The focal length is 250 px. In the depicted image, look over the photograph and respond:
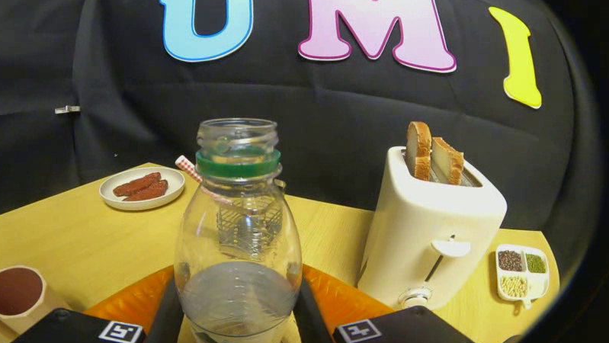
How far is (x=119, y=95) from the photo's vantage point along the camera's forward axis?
2.296 feet

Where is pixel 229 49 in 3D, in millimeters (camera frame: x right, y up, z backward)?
(-167, 348, -526)

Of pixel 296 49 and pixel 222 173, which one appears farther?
pixel 296 49

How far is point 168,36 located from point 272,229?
76.0 cm

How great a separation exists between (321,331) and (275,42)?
0.58 m

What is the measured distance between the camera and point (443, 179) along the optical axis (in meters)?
0.25

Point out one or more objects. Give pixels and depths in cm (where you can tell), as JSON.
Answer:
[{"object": "bottle", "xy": [238, 250], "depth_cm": 8.6}, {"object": "white toaster", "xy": [437, 227], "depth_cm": 18.0}, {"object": "wooden tabletop", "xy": [90, 241], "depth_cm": 28.3}, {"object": "cup", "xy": [12, 293]}]

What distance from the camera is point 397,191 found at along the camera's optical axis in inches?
8.31

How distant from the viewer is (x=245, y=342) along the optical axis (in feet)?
0.29

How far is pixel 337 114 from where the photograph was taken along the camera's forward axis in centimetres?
51.5

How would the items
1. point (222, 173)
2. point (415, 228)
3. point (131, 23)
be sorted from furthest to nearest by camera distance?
point (131, 23)
point (415, 228)
point (222, 173)

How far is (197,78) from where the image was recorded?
1.907 ft

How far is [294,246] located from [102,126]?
1095 mm

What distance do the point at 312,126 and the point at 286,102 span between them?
0.274ft

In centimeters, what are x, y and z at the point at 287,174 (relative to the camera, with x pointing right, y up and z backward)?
(-3.9, -0.7, -59.5)

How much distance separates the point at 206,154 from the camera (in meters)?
0.08

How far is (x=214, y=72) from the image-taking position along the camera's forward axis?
1.834ft

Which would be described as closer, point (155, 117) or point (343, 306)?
point (343, 306)
